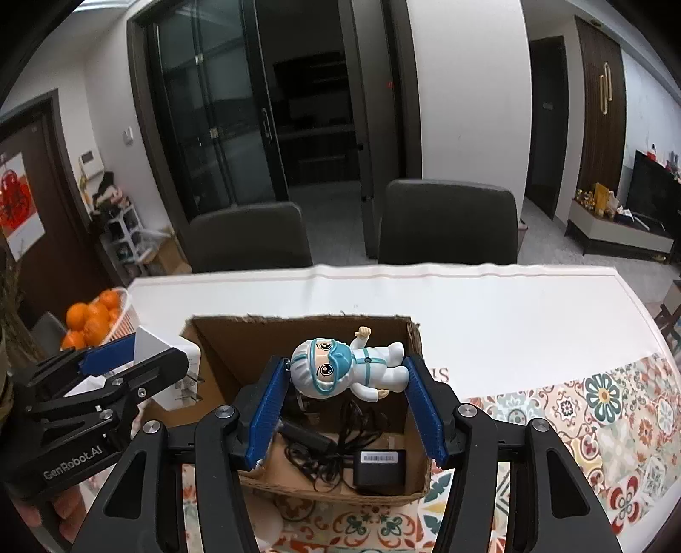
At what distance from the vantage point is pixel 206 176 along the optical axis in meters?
1.347

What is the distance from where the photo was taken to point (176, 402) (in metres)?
0.127

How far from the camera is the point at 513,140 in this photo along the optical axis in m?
0.932

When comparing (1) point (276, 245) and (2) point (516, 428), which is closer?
(2) point (516, 428)

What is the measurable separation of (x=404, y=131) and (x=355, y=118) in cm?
34.9

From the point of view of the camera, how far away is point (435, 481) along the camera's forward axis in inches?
8.84

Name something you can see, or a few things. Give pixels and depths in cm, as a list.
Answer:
- figurine [340,369]: 9.8 cm

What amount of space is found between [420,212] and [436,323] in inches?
13.66

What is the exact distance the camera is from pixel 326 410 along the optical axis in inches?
11.76

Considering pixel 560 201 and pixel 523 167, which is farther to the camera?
pixel 560 201

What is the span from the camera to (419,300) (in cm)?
44.4

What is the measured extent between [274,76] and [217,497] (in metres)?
3.541

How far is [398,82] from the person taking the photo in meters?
0.963

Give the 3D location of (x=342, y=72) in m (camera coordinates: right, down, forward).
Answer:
(-0.017, -2.534, 2.232)

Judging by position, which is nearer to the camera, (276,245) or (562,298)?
(562,298)

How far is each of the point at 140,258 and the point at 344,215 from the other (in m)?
1.762

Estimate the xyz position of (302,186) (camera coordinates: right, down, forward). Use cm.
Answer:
(-54.1, -138.1, 316.4)

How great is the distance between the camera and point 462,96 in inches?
33.28
